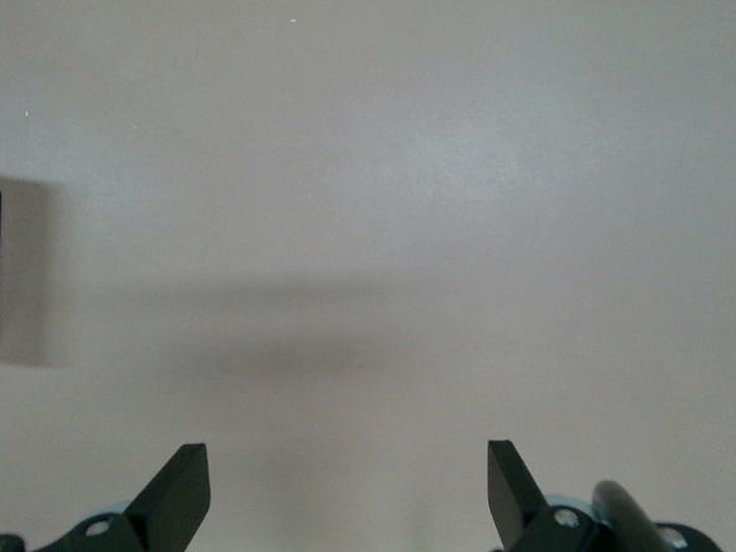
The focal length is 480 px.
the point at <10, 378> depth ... 0.68 m
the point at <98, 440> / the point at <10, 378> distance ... 0.15 m
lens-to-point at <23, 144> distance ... 0.63 m
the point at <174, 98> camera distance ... 0.61 m
